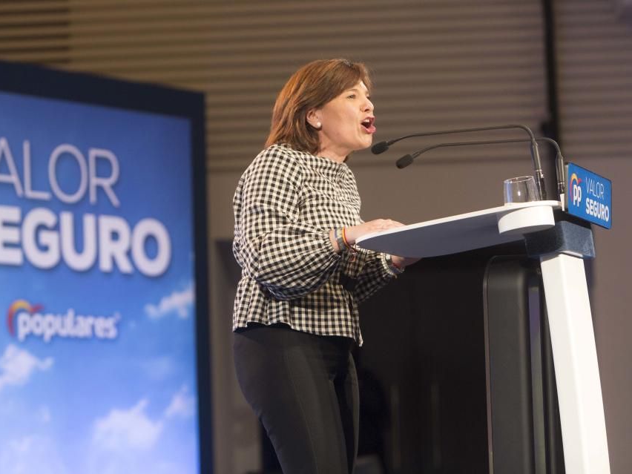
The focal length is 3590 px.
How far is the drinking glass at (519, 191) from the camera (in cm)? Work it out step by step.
Opposite edges: (503, 190), (538, 190)
True size across the view ≈ 7.7 cm
Size in the image = 538 − 503 = 35 px
Depth = focal length × true size / size in the image = 3590 × 7.7 / 35 = 789.8 cm
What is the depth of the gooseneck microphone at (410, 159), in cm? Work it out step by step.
Opposite edges: (370, 147), (545, 184)
True size across the view ≈ 38.8 cm
Size in the image = √((545 − 370)² + (184 − 147)²) = 179 px
Depth = focal length × true size / size in the image = 3590 × 38.8 / 179 = 778.2 cm
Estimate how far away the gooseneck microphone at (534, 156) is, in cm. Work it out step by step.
Opposite edges: (380, 144), (566, 183)
True size across the view ≈ 40.9 cm
Size in the image = √((566 − 380)² + (183 − 144)²) = 190 px
Depth = focal length × true size / size in the image = 3590 × 40.9 / 190 = 772.8 cm
